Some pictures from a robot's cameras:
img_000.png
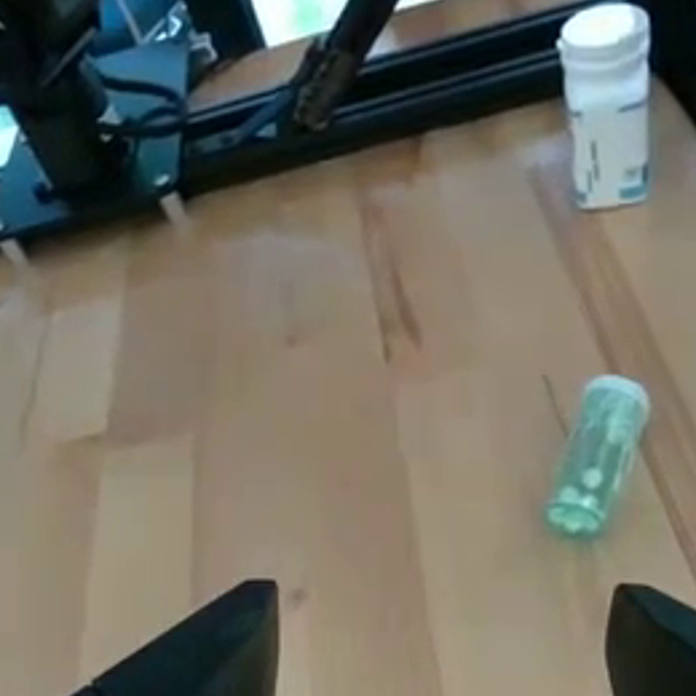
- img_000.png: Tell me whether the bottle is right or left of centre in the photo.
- Right
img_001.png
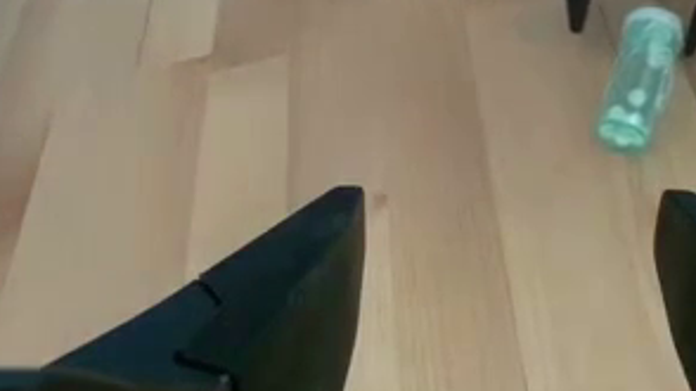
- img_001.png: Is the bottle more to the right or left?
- Right
